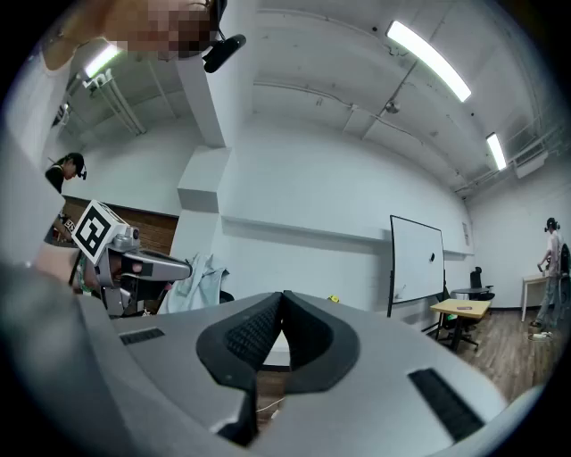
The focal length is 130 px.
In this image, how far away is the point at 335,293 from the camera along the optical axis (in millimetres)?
1288

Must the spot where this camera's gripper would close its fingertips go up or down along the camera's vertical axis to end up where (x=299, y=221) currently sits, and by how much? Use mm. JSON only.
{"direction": "up", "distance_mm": 84}

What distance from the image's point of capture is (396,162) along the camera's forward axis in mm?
1922

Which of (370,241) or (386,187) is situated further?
(386,187)

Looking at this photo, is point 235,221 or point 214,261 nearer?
point 214,261

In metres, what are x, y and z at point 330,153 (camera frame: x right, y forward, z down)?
(0.591, 1.648, -0.976)

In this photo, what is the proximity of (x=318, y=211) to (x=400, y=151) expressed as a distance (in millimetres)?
2376

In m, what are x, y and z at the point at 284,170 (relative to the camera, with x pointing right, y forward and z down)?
(-0.031, 1.438, -0.604)

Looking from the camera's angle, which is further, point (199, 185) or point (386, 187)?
point (386, 187)

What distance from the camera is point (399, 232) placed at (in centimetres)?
125.5

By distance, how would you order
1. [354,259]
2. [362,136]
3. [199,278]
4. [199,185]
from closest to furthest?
[199,278], [199,185], [354,259], [362,136]

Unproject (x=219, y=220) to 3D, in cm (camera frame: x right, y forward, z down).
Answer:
(-63.3, 117.4, -3.8)

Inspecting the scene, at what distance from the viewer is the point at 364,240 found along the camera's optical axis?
1521 mm

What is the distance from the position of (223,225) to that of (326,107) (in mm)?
2081

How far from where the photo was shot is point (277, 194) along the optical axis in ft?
4.398

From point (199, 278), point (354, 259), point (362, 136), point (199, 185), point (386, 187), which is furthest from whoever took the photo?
point (362, 136)

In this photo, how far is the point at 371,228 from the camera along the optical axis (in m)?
1.397

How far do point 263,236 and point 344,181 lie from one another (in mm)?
1168

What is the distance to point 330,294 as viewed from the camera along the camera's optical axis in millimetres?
1275

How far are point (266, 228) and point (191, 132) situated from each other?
1786mm

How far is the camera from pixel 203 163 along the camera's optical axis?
1112 mm

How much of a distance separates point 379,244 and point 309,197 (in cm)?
112.6

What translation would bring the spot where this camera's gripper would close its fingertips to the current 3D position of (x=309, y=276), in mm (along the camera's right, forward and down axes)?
(232, 1197, 468)

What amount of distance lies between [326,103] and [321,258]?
6.773 ft

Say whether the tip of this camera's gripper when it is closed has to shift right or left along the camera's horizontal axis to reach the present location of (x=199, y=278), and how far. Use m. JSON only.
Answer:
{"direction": "left", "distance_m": 0.488}

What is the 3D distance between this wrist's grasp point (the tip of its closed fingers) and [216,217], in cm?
122.6

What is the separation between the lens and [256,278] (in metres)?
1.224
